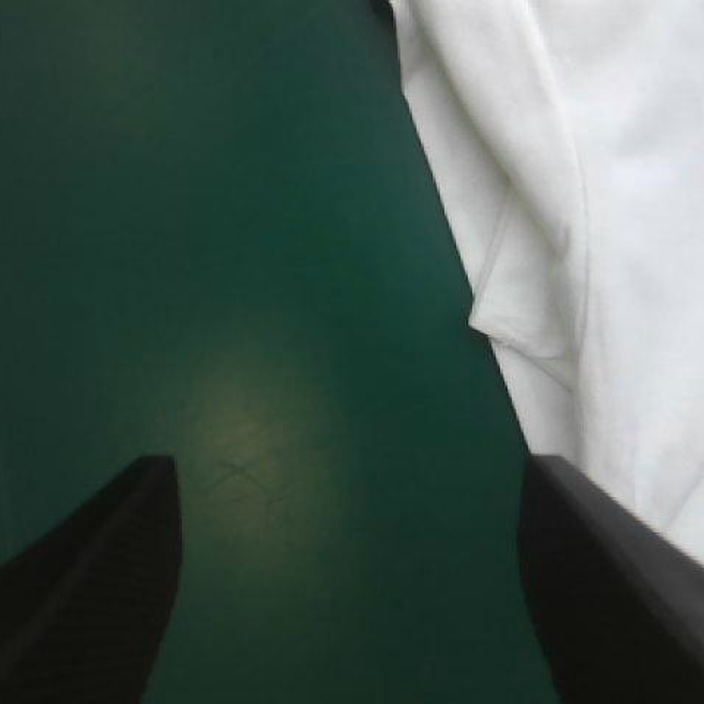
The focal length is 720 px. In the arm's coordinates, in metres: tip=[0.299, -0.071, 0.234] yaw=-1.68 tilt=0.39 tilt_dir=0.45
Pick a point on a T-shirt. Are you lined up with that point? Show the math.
T-shirt: pixel (647, 220)
Going straight down, the gripper lands at: (441, 384)
Offset right in the image: about 0.072 m
Offset up in the image: about 0.057 m
Image right, in the arm's axes = (cos(yaw), sin(yaw)) = (cos(-1.68), sin(-1.68)) = (-0.109, -0.994)
Image up, in the arm's axes = (-sin(yaw), cos(yaw)) = (0.994, -0.109)
Move = offset right * image right + offset up * image up = 0.072 * (-0.109, -0.994) + 0.057 * (0.994, -0.109) = (0.049, -0.078) m
Target = tip + move = (0.299, -0.071) + (0.049, -0.078) = (0.348, -0.149) m
Distance to move = sqrt(0.049^2 + (-0.078)^2) = 0.092 m
Lined up (within 0.02 m)? 0.092 >= 0.02, so no
